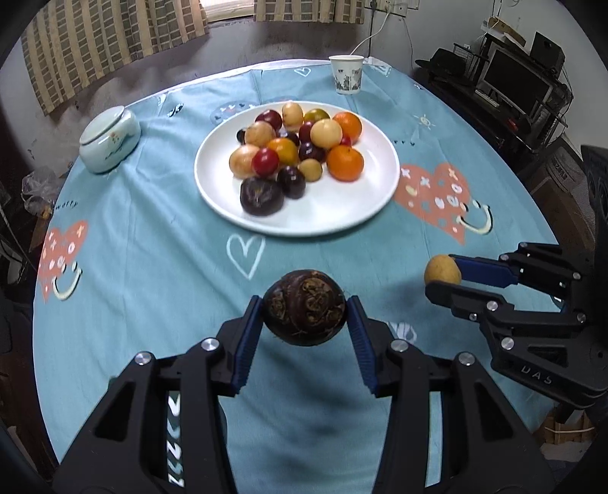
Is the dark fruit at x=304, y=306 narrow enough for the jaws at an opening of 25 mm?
No
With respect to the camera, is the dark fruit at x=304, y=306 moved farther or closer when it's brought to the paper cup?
Farther
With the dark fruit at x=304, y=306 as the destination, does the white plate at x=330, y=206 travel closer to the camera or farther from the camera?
Closer
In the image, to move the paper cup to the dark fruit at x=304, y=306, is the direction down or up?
Down
